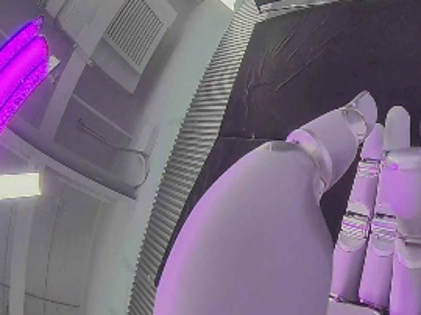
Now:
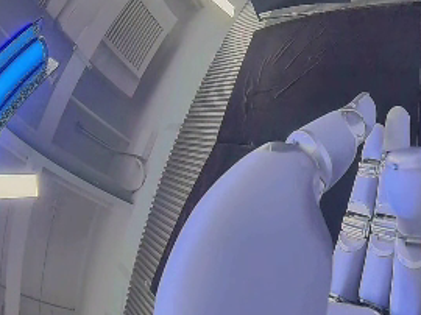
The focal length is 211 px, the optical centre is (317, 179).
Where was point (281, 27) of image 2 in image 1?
[282, 19]
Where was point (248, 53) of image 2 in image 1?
[250, 46]
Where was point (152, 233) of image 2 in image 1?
[155, 228]
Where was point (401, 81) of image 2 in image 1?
[403, 72]
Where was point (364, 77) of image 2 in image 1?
[366, 67]
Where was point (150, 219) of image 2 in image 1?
[153, 214]
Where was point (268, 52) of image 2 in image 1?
[270, 44]
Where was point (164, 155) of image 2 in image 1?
[166, 150]
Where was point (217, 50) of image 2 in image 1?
[218, 44]
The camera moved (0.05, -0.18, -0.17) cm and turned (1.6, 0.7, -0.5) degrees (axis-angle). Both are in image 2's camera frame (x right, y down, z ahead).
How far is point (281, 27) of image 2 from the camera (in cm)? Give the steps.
Match in image 1: (282, 19)
Lens distortion: too large to triangulate
Depth by eye ≈ 120.9 cm
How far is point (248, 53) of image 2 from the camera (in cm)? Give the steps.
Match in image 1: (250, 46)
Lens distortion: too large to triangulate
Depth by eye ≈ 124.8 cm
